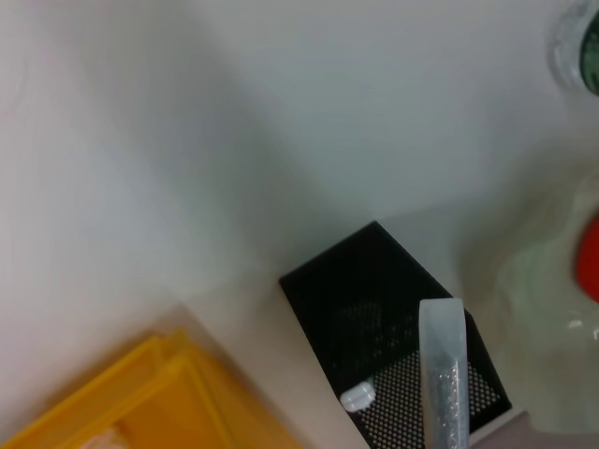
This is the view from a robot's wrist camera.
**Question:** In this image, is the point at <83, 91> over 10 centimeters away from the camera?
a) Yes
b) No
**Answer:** a) Yes

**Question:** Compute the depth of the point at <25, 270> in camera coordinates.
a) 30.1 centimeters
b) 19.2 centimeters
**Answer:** a) 30.1 centimeters

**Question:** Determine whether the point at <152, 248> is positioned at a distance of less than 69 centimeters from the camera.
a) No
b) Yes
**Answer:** b) Yes

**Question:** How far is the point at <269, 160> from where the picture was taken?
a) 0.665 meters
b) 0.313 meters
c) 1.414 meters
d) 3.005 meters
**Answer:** b) 0.313 meters

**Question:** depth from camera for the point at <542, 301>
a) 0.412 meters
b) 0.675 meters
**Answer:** a) 0.412 meters

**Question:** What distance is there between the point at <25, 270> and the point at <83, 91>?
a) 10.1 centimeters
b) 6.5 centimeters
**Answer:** a) 10.1 centimeters

